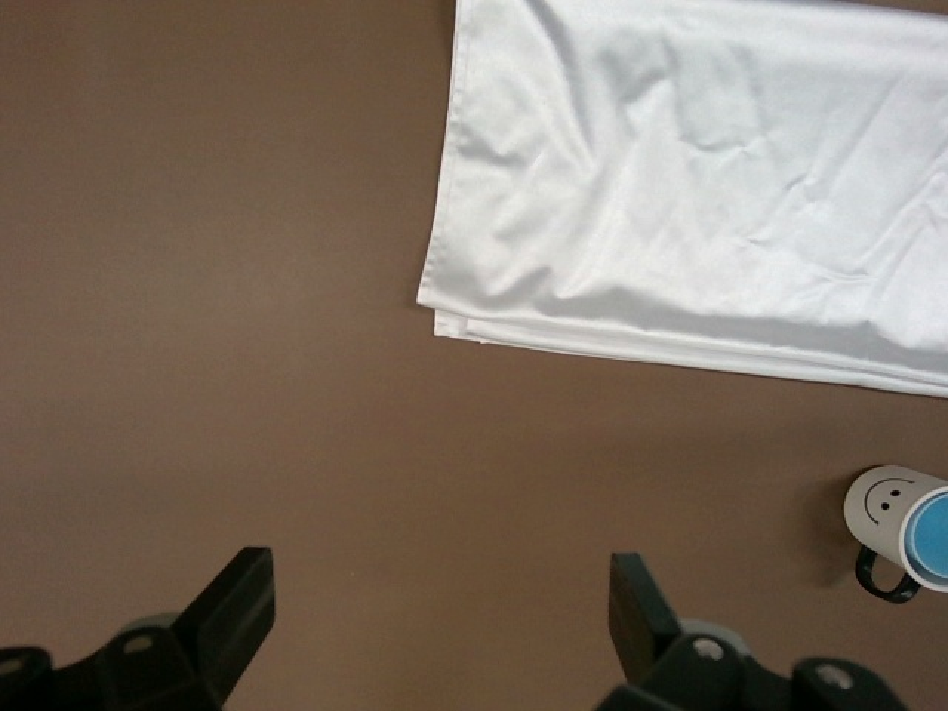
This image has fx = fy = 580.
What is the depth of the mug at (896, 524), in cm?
52.5
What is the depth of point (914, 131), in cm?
54.5
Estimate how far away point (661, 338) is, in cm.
55.3
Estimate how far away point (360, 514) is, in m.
0.575
